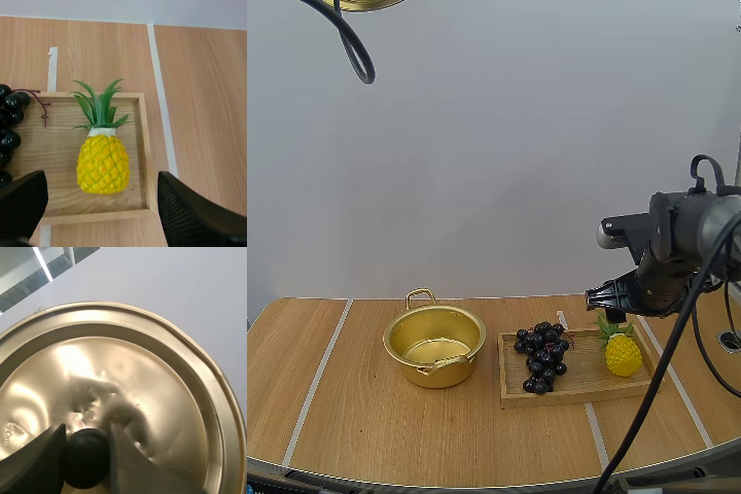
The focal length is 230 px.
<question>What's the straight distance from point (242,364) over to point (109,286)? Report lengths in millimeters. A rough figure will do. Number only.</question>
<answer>252</answer>
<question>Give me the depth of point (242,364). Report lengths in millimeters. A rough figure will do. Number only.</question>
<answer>374</answer>
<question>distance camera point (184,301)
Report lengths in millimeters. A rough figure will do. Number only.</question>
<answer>393</answer>
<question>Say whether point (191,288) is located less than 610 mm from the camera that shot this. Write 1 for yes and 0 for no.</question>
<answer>1</answer>
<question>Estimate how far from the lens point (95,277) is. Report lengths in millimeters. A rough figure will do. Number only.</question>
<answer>401</answer>
